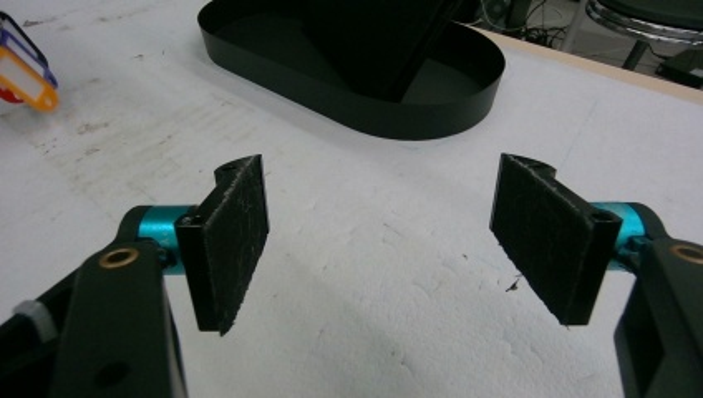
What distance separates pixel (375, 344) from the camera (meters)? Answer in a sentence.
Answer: The range from the camera to pixel (375, 344) is 0.158 m.
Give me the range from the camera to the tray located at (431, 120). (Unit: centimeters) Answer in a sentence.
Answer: In camera coordinates, the tray located at (431, 120) has a depth of 24.6 cm.
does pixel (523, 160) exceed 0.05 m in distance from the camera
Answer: Yes
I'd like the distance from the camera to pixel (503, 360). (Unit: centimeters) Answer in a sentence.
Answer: Pixel (503, 360) is at a depth of 15.3 cm.
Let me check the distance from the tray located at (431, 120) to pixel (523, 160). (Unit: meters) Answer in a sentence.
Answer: The distance from the tray located at (431, 120) to pixel (523, 160) is 0.151 m.
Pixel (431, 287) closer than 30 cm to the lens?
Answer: Yes
